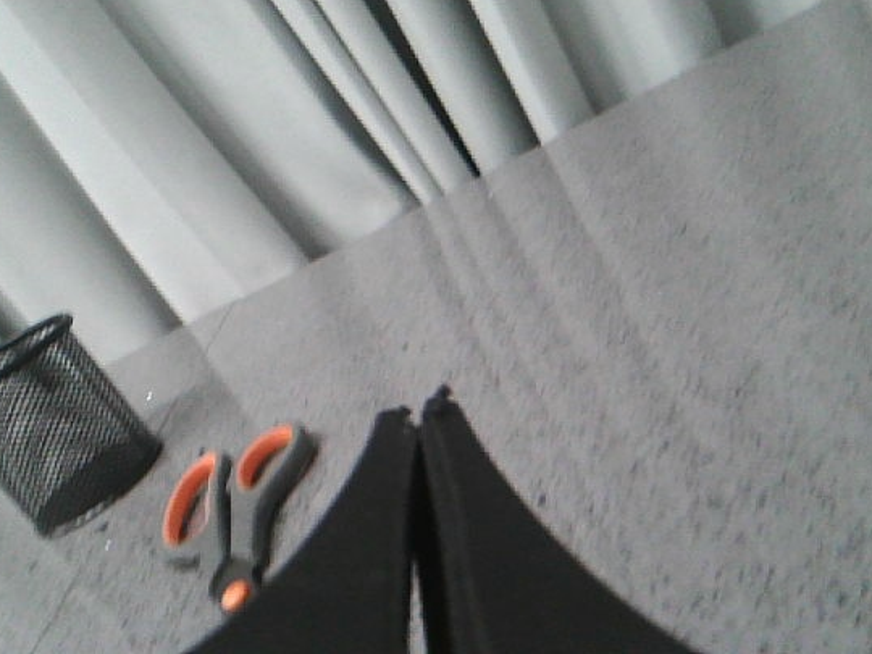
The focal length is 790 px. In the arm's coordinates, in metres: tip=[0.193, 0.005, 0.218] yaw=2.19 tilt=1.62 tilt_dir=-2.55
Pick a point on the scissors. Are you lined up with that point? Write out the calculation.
Scissors: pixel (223, 504)
Going straight down, the gripper lands: below the picture
Error right in the picture ≈ -0.149 m
Error up in the picture ≈ 0.201 m
Picture right, in the arm's axes = (cos(yaw), sin(yaw)) = (cos(2.19), sin(2.19)) = (-0.580, 0.814)
Picture up, in the arm's axes = (-sin(yaw), cos(yaw)) = (-0.814, -0.580)
Move = error right × picture right + error up × picture up = -0.149 × (-0.580, 0.814) + 0.201 × (-0.814, -0.580) = (-0.077, -0.238) m
Target = tip + move = (0.193, 0.005) + (-0.077, -0.238) = (0.116, -0.233) m
Distance to move = √((-0.077)² + (-0.238)²) = 0.250 m
Lined up (within 0.02 m)? 0.250 ≥ 0.02, so no
